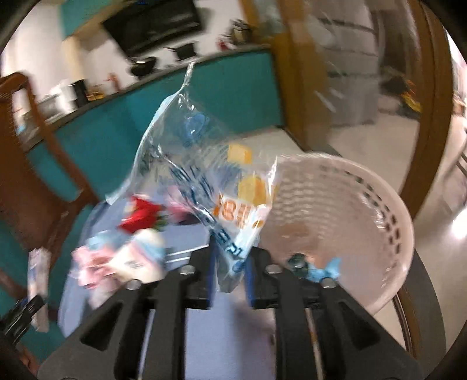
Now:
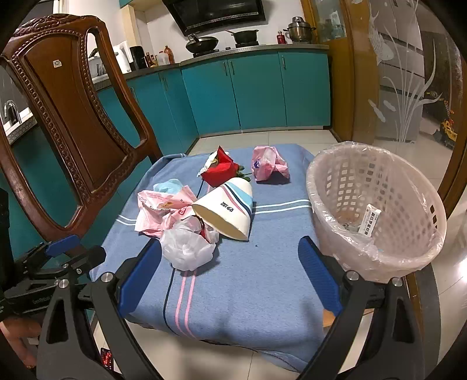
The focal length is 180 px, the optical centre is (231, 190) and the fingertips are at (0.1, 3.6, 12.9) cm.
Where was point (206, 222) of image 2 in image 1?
[120, 280]
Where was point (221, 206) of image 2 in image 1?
[127, 265]
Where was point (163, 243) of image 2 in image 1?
[90, 302]
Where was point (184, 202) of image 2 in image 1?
[107, 258]
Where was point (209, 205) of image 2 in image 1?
[118, 265]
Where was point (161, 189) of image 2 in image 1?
[92, 245]
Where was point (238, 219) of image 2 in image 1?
[145, 274]
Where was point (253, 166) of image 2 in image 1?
[173, 206]
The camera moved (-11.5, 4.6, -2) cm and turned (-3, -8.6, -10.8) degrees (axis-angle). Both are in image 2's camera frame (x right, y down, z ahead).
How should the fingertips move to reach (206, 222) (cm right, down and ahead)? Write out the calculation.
Match in image 1: (120, 280)
Lens distortion: too large to triangulate
Depth by eye: about 24.8 cm
Right of the camera = (x - centre x) * depth / focal length = (206 - 231) * 24.8 / 180 = -3.4 cm
Down from the camera = (y - centre y) * depth / focal length = (222 - 190) * 24.8 / 180 = 4.4 cm
From the fingertips = (right, down, depth) - fingertips = (-3.4, 4.4, 24.8) - (0.1, 3.6, 12.9) = (-3.5, 0.8, 11.9) cm
Is that point where the fingertips would close? no
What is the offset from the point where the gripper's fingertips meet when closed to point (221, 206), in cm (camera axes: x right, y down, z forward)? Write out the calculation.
Match in image 1: (127, 265)
Lens distortion: too large to triangulate
Depth by eye: about 24.8 cm
Right of the camera = (x - centre x) * depth / focal length = (221 - 231) * 24.8 / 180 = -1.4 cm
Down from the camera = (y - centre y) * depth / focal length = (206 - 190) * 24.8 / 180 = 2.2 cm
From the fingertips = (right, down, depth) - fingertips = (-1.4, 2.2, 24.8) - (0.1, 3.6, 12.9) = (-1.5, -1.4, 11.9) cm
Is that point where the fingertips would close? no
